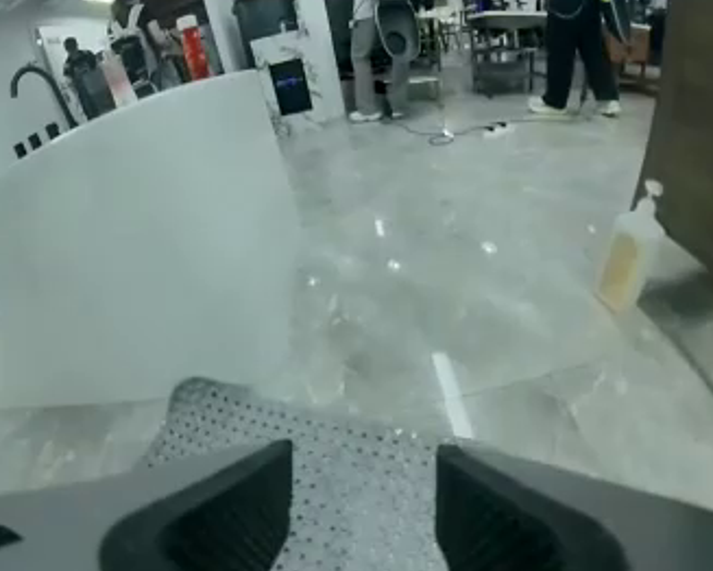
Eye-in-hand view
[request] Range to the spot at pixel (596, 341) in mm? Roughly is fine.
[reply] 603 millimeters
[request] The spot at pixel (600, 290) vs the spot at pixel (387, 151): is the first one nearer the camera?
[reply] yes
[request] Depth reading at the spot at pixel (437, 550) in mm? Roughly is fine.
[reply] 385 millimeters
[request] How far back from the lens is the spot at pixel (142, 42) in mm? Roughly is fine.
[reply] 1685 millimeters
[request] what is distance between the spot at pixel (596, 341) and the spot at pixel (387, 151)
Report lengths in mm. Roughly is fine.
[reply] 1489 millimeters
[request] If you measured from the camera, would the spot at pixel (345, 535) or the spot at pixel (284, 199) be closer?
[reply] the spot at pixel (345, 535)
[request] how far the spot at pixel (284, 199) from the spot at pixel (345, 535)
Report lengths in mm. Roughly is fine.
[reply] 843 millimeters
